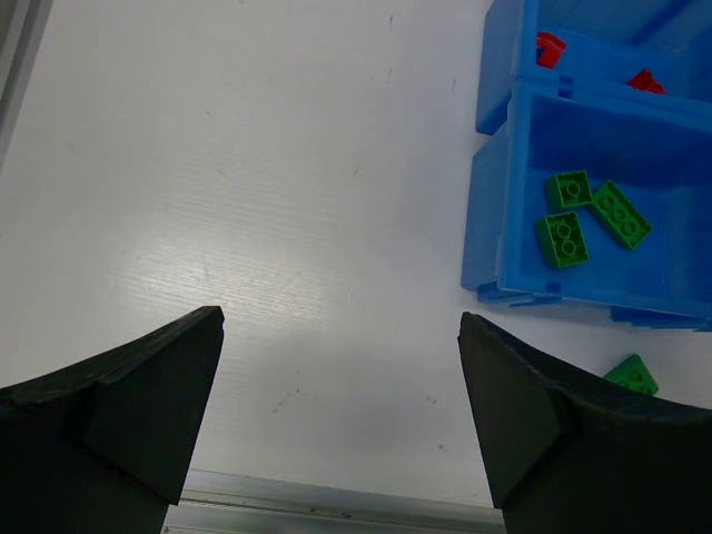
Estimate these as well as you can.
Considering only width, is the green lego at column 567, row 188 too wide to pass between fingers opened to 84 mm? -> no
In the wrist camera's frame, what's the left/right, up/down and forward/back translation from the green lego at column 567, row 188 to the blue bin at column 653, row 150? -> 49 mm to the right / 23 mm up / 48 mm back
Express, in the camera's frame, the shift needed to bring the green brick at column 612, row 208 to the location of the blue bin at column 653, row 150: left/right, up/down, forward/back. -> 3 mm to the right / 41 mm up / 54 mm back
